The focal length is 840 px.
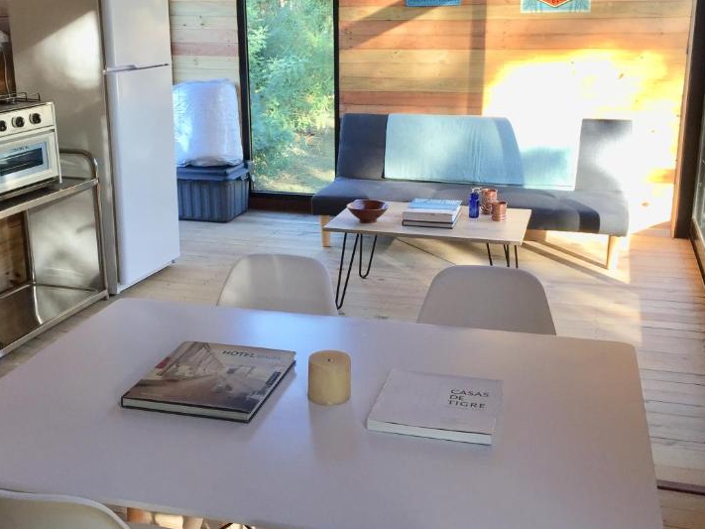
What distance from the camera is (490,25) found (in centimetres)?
523

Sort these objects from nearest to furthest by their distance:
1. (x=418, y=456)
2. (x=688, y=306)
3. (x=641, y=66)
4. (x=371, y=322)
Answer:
(x=418, y=456) → (x=371, y=322) → (x=688, y=306) → (x=641, y=66)

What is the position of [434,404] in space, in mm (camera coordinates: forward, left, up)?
(1668, -160, -272)

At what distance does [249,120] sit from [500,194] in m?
2.02

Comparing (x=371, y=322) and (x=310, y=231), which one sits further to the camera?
(x=310, y=231)

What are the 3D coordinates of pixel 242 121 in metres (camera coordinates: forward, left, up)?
(5.96, 0.78, 1.02)

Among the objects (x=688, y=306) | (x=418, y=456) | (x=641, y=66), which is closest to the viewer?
(x=418, y=456)

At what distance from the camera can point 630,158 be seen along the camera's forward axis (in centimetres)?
494

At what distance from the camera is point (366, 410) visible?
1.68 meters

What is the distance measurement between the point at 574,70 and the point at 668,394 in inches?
101

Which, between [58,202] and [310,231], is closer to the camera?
[58,202]

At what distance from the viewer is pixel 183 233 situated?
18.0 feet

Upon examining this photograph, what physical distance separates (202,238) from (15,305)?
1555 mm

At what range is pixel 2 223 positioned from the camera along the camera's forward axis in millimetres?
4225

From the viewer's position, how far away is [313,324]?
2136 mm

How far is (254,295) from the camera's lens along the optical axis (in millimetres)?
2495

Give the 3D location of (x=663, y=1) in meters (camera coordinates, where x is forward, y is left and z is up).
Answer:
(4.94, -1.83, 1.54)

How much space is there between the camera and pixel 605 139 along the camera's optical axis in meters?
4.96

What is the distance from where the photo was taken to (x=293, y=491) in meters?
1.40

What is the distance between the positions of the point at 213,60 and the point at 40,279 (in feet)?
7.40

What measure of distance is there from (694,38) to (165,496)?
4.50 m

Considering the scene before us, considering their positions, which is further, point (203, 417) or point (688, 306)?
point (688, 306)

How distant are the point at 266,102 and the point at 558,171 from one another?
6.87ft
